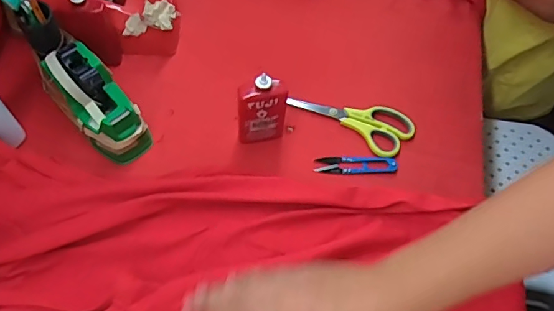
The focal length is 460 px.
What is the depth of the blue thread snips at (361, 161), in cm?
59.2
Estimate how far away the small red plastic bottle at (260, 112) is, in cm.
56.2
